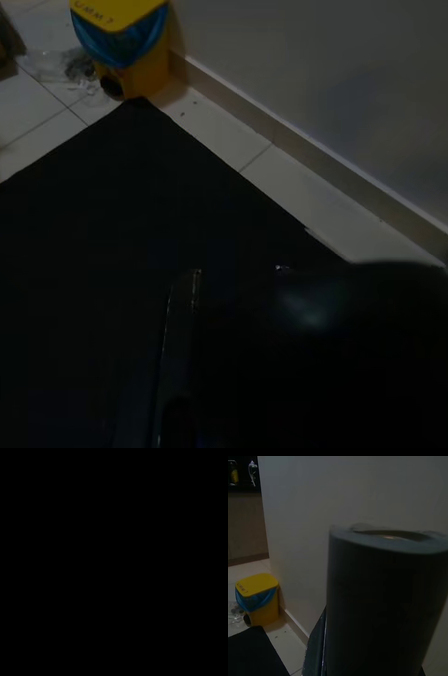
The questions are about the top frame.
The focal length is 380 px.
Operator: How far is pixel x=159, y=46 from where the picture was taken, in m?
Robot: 1.064 meters
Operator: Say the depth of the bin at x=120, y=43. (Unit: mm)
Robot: 948 millimeters
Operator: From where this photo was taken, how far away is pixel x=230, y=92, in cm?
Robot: 107.1 centimeters
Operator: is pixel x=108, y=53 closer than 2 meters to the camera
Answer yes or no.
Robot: yes
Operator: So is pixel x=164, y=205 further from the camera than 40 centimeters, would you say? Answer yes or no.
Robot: yes
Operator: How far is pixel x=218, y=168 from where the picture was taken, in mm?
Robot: 1022 millimeters
